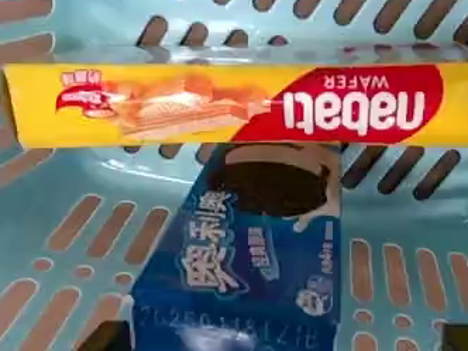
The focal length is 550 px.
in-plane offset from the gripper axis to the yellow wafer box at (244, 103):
21mm left / 63mm up
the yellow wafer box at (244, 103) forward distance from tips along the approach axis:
60mm
